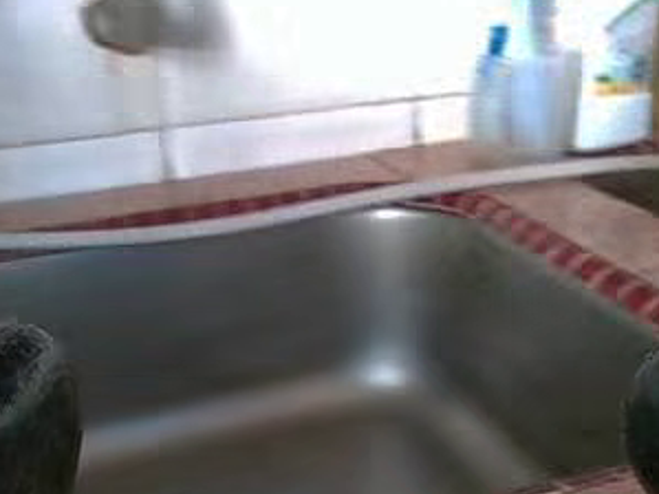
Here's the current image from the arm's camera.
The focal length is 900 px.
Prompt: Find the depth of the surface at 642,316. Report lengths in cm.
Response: 42.0 centimetres

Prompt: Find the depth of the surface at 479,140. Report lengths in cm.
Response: 60.0 centimetres

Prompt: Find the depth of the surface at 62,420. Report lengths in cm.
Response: 9.2 centimetres

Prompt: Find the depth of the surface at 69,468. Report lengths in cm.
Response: 9.6 centimetres

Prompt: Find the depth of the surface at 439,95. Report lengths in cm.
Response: 68.4 centimetres

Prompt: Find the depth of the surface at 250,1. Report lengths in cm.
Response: 61.1 centimetres

